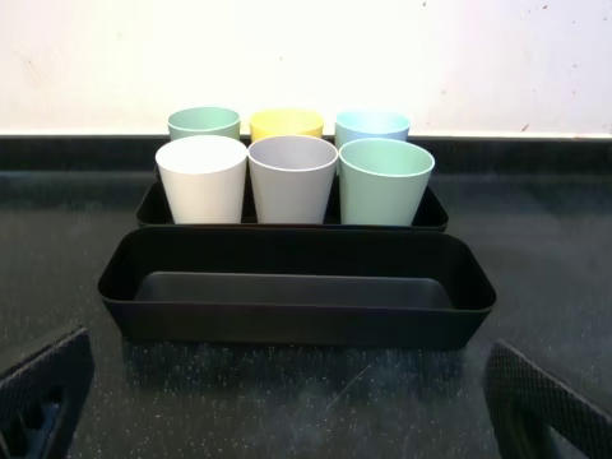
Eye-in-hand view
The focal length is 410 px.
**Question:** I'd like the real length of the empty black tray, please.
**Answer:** 27.1 centimetres

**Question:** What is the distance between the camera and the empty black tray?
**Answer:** 27.6 centimetres

